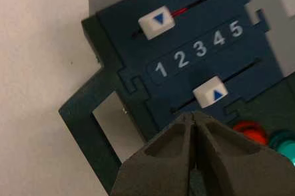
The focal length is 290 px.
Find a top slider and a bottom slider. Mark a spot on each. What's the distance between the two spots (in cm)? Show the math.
Top slider: pixel (156, 21), depth: about 16.8 cm
Bottom slider: pixel (210, 93), depth: about 18.0 cm
Gap across the image: about 5.4 cm
Depth gap = 18.0 - 16.8 = 1.2 cm
Total distance = sqrt(gap across the image^2 + depth gap^2) = sqrt(5.4^2 + 1.2^2) = 5.5 cm
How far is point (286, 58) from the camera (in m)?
0.211
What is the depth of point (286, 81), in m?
0.212
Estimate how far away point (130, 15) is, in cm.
17.9
